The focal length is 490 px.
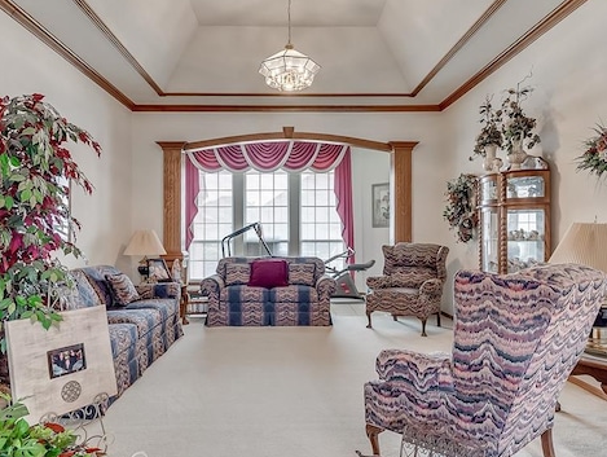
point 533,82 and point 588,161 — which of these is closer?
point 588,161

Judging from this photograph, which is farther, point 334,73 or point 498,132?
point 334,73

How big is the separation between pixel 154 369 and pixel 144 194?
3.26m

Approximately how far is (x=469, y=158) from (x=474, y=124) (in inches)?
16.3

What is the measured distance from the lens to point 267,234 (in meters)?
9.01

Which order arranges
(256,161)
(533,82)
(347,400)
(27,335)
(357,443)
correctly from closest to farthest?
1. (27,335)
2. (357,443)
3. (347,400)
4. (533,82)
5. (256,161)

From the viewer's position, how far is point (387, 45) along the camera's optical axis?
6.24 meters

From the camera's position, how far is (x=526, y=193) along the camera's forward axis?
4360 millimetres

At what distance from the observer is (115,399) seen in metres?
3.61

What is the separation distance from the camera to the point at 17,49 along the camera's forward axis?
3.67 meters

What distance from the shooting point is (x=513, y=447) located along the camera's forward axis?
2.26 m

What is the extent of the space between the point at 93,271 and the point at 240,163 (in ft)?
13.9

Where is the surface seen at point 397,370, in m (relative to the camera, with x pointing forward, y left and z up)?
(2.45, -0.46, -0.69)

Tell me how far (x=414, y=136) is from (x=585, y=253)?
4626mm

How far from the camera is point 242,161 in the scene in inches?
334

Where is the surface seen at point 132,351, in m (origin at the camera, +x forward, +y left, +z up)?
(3.98, 1.39, -1.00)

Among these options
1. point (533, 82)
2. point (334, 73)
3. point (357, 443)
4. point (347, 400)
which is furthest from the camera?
point (334, 73)

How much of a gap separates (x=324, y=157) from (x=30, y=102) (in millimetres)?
6698

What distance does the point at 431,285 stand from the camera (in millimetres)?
5910

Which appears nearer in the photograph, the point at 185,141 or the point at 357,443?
the point at 357,443

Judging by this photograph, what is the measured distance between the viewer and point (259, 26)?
600 cm

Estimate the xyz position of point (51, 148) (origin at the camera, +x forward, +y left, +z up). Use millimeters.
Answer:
(2354, 1259, 401)

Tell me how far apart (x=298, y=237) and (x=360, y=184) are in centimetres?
151
